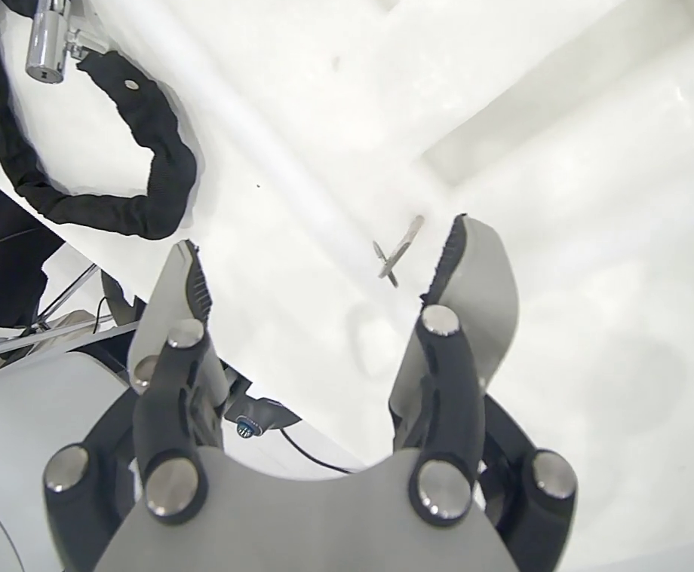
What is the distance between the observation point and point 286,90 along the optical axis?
136 millimetres

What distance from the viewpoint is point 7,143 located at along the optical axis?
0.25 metres

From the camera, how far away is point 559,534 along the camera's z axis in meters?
0.07

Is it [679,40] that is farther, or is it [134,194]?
[134,194]

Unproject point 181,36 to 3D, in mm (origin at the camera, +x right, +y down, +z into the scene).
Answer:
(-70, -103, 131)

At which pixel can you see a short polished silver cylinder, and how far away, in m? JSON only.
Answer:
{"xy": [46, 38], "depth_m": 0.160}

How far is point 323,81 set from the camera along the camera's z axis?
132 millimetres

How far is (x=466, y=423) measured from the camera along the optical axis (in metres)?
0.07

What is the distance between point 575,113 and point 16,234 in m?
0.84

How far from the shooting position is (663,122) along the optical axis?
0.349ft

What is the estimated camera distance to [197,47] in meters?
0.13

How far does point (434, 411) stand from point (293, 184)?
0.11 meters

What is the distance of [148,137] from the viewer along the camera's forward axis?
192 mm

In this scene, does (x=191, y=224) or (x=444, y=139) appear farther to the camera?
(x=191, y=224)

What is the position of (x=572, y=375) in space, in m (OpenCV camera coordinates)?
(0.126, 0.051, 0.215)

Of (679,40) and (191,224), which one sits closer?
(679,40)

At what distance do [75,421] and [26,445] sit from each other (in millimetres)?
50
